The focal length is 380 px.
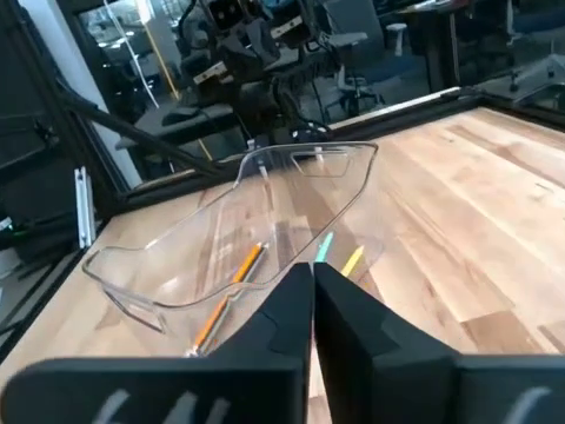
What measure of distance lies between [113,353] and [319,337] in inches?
13.43

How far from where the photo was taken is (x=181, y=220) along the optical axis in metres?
0.61

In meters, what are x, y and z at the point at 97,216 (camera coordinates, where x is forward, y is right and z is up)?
(0.723, -0.354, -0.008)

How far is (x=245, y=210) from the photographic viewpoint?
0.58 meters

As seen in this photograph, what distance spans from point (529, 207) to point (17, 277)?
325.1cm

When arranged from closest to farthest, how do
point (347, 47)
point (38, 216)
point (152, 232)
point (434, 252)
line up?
1. point (434, 252)
2. point (152, 232)
3. point (38, 216)
4. point (347, 47)

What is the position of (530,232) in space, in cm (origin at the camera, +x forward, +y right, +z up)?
(35.6, 23.1, -1.9)

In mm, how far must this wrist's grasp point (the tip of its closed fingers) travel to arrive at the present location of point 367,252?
295

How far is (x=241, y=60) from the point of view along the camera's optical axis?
507 mm

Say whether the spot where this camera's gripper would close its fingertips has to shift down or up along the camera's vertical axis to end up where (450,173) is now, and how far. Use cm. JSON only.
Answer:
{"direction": "up", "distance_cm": 6.9}

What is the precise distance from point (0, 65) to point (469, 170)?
11.124ft

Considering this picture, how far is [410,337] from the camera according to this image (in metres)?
0.07

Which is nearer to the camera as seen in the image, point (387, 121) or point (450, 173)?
point (450, 173)

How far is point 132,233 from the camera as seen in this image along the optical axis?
631 mm

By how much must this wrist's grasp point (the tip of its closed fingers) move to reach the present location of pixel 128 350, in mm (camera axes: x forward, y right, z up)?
(253, -157, -114)

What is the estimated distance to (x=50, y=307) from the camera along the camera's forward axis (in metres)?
0.48

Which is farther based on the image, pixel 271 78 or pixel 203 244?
pixel 271 78

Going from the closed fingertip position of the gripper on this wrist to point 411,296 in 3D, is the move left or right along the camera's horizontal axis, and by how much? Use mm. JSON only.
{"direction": "right", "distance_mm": 101}

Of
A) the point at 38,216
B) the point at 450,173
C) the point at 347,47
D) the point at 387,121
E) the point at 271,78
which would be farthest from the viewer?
the point at 347,47

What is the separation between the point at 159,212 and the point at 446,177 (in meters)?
0.47

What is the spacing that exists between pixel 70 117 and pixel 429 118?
2.102 feet

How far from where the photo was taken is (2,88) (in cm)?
271.9

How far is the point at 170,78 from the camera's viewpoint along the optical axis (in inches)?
137.27

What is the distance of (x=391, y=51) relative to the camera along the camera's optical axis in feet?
10.91

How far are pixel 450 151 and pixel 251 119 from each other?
337 millimetres

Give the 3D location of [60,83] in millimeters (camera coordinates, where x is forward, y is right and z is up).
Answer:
(634, -374, 217)

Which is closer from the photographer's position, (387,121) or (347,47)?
(387,121)
